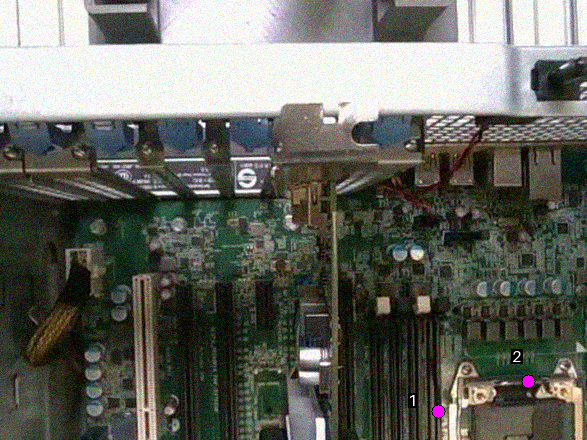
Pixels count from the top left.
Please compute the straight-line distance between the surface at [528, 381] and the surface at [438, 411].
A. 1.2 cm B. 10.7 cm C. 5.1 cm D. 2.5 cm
C. 5.1 cm
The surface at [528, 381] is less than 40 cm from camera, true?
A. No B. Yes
B. Yes
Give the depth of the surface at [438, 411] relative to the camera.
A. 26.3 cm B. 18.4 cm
A. 26.3 cm
